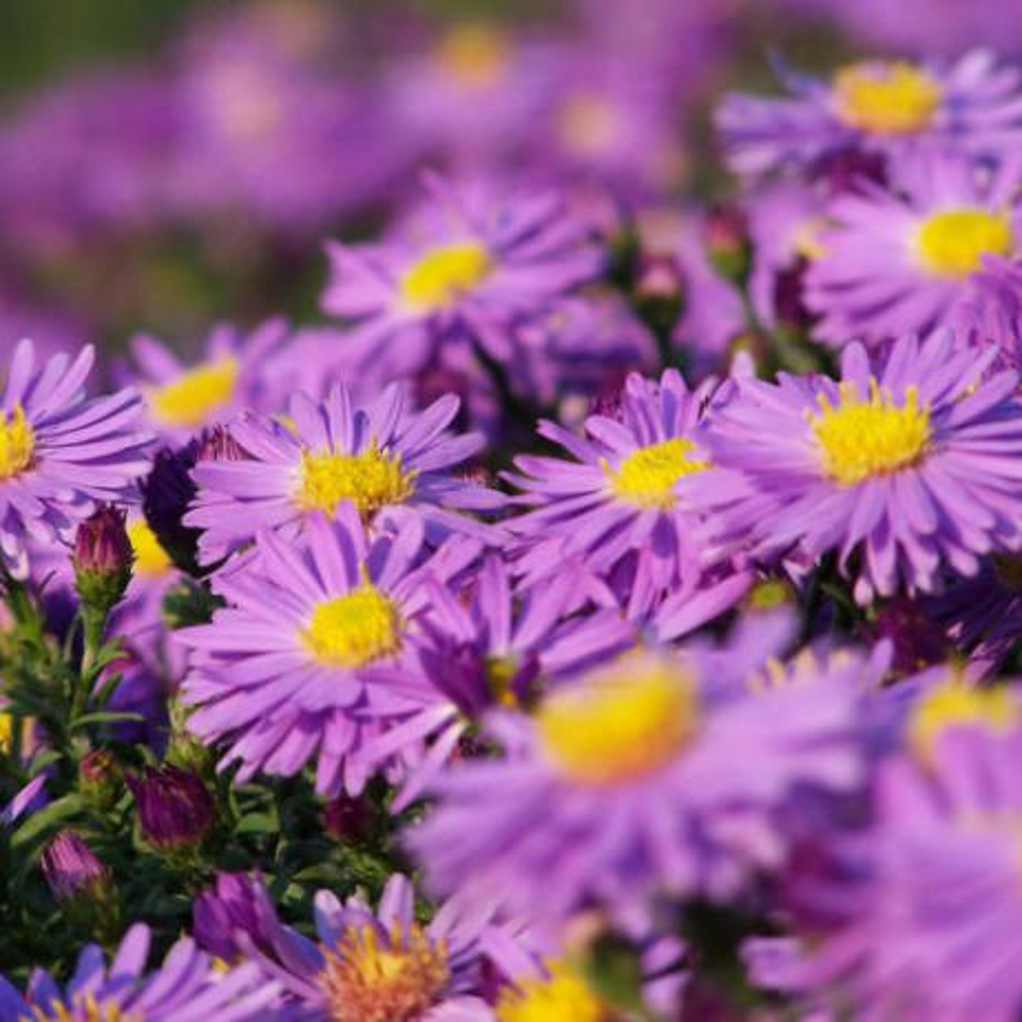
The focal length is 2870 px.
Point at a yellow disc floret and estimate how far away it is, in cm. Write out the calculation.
Location: (620, 722)
Endpoints: (547, 751), (693, 691)
Apparent span = sqrt((693 - 547)^2 + (751 - 691)^2) = 158 px
Real span ≈ 1.2 cm
Depth = focal length * real span / apparent span = 2870 * 1.2 / 158 = 21.8 cm
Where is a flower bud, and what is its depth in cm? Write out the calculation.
Location: (102, 558)
Endpoints: (100, 613), (105, 505)
Apparent span = sqrt((105 - 100)^2 + (613 - 505)^2) = 108 px
Real span ≈ 1.1 cm
Depth = focal length * real span / apparent span = 2870 * 1.1 / 108 = 29.2 cm
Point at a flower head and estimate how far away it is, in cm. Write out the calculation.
Location: (339, 470)
Endpoints: (197, 489), (481, 445)
Apparent span = sqrt((481 - 197)^2 + (489 - 445)^2) = 287 px
Real span ≈ 3.0 cm
Depth = focal length * real span / apparent span = 2870 * 3.0 / 287 = 30.0 cm
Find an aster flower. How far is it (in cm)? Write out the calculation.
Location: (640, 790)
Endpoints: (419, 857), (857, 724)
Apparent span = sqrt((857 - 419)^2 + (857 - 724)^2) = 458 px
Real span ≈ 3.4 cm
Depth = focal length * real span / apparent span = 2870 * 3.4 / 458 = 21.3 cm
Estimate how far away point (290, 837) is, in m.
0.29
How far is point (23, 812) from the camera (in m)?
0.29
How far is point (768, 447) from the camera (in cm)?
27.0
